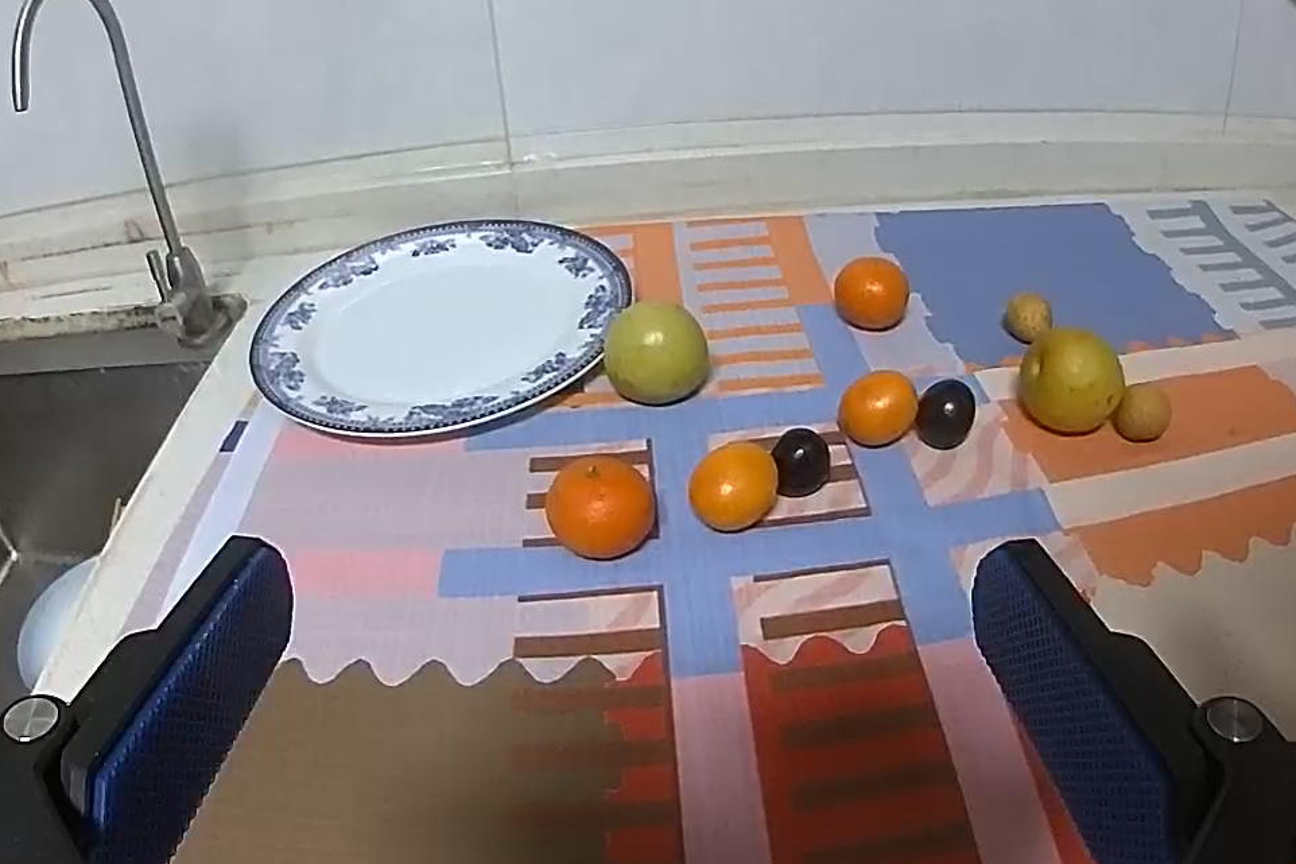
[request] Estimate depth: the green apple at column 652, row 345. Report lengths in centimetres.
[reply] ~38 centimetres
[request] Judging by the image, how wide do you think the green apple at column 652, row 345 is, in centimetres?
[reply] ~5 centimetres
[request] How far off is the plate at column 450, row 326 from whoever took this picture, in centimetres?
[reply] ~46 centimetres
